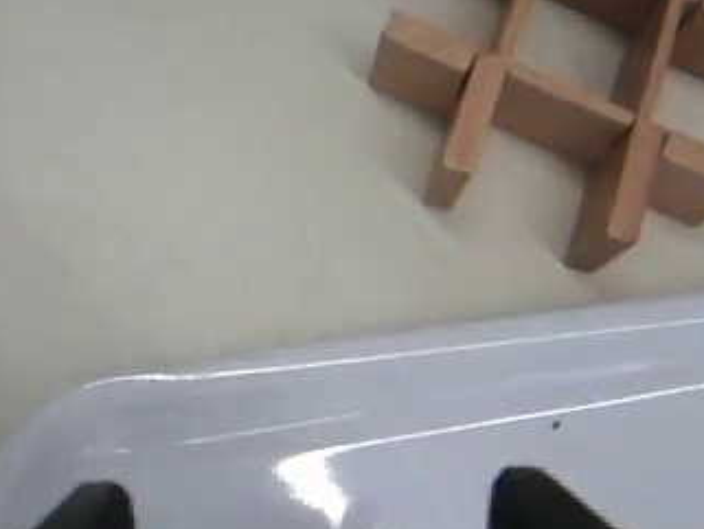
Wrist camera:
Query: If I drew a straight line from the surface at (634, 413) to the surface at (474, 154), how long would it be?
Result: 0.062 meters
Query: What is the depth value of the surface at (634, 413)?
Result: 0.220 meters
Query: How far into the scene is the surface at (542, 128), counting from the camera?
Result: 0.226 meters
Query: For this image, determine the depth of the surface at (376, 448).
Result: 0.213 meters
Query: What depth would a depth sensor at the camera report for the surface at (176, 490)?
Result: 0.207 meters
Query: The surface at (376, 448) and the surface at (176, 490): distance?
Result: 0.040 meters
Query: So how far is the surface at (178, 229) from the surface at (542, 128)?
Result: 0.077 meters
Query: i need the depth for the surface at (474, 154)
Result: 0.207 meters
